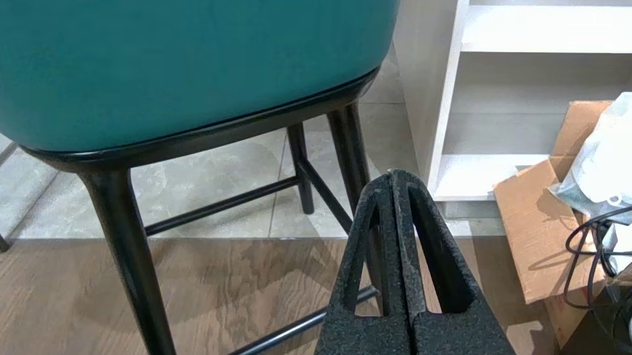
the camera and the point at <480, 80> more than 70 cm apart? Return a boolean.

True

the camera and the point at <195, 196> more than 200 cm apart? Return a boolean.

False

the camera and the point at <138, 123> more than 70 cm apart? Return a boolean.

False

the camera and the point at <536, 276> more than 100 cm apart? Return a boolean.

False

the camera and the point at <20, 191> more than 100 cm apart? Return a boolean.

True

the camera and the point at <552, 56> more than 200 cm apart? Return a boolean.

False

